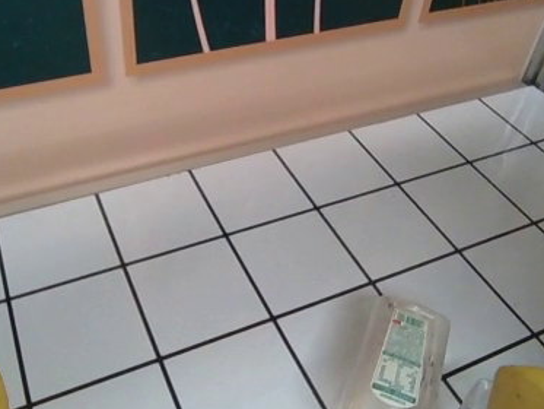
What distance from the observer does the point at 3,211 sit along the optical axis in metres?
0.542

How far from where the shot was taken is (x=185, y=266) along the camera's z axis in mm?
518

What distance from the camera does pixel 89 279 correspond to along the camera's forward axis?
1.630 ft

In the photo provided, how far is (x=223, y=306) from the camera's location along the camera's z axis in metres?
0.493

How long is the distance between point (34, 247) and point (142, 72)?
0.634ft

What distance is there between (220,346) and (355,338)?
111 mm

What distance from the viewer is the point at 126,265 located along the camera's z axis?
0.512 m

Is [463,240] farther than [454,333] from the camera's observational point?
Yes

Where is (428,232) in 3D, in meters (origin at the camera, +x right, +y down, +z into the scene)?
(0.153, 0.028, 0.578)

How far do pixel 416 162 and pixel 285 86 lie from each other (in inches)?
6.67

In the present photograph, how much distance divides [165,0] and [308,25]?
0.164 meters

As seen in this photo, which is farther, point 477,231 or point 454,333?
point 477,231

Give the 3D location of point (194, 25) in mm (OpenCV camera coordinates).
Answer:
(-74, -171, 543)

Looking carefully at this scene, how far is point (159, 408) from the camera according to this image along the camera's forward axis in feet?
1.391

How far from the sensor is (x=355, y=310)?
0.504 metres

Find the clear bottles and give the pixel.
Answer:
(395, 371)

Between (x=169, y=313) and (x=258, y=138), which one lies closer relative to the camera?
(x=169, y=313)

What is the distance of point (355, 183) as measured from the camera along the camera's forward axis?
619 millimetres
